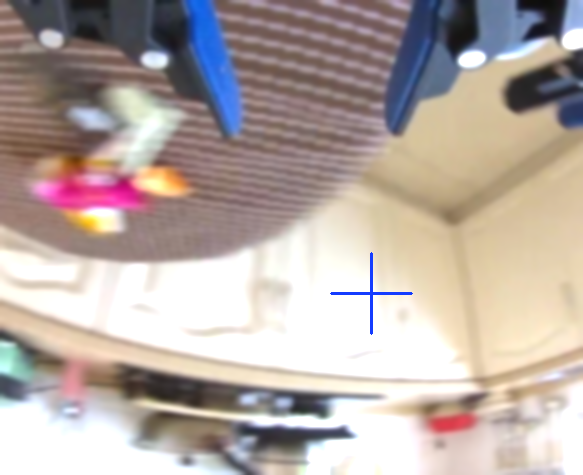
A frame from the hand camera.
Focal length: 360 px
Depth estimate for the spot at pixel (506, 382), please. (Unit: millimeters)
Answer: About 1001 mm
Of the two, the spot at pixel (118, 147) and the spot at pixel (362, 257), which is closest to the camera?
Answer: The spot at pixel (118, 147)
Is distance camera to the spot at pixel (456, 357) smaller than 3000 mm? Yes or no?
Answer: Yes
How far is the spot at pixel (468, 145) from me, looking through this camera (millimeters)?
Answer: About 1139 mm
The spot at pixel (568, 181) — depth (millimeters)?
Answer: About 972 mm
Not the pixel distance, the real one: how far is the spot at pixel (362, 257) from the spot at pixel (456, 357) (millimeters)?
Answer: About 490 mm
